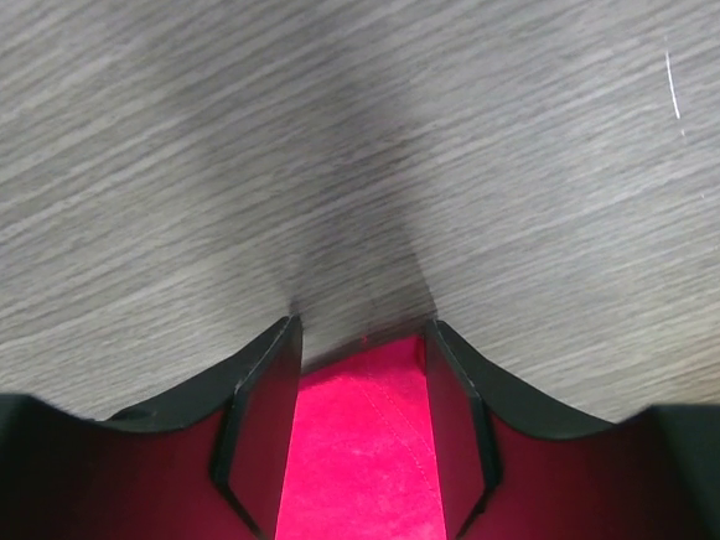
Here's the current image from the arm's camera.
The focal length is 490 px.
### Of the two, the red hem @ (361, 460) and point (260, 437), which one is farther back?
red hem @ (361, 460)

### Depth to point (423, 331), please. Give it in centimeters. No need to be exact. Leave out the unit.
15

### Along the viewing direction, how far away is point (441, 292)? Give it in centimeters. No need to be exact. Leave out the unit.
15

### Range to point (367, 30)? Give it in centimeters. No need to be exact. Leave out the unit.
12

### Point (83, 353) or point (29, 58), farther from camera?
point (83, 353)

### What's the distance to point (462, 519) from the camera position? Give it in centimeters. No need to be exact. Leave out the unit.
9

